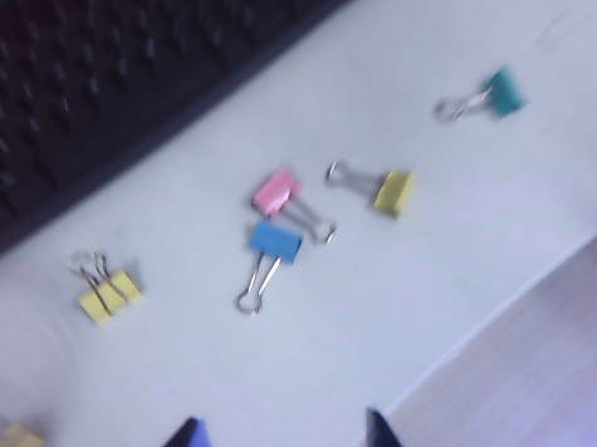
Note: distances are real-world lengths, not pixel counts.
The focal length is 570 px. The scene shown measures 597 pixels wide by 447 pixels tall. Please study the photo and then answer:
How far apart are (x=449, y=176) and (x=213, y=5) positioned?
17.8cm

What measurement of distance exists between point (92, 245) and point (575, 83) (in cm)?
30.3

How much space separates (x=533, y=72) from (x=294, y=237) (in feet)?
0.61

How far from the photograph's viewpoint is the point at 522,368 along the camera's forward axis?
0.34 meters

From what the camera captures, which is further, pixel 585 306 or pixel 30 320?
pixel 585 306

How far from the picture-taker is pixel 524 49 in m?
0.36

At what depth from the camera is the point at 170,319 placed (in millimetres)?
305

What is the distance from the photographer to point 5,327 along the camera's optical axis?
310 mm

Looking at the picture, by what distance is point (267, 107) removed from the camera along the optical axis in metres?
0.35

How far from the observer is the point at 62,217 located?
1.089ft

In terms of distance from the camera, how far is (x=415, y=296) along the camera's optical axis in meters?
0.30

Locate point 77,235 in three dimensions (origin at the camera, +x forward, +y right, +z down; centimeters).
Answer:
(32.7, -12.2, 0.6)

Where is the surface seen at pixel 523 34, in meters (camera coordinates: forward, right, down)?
(0.361, 0.147, -0.124)

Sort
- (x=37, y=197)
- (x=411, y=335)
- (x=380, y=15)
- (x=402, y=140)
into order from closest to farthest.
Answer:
(x=411, y=335), (x=37, y=197), (x=402, y=140), (x=380, y=15)

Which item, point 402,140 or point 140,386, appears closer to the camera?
point 140,386

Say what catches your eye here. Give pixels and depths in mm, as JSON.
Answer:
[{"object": "white shelf", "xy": [583, 75], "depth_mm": 346}]

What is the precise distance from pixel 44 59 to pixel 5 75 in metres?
0.02

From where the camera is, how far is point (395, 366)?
288 millimetres
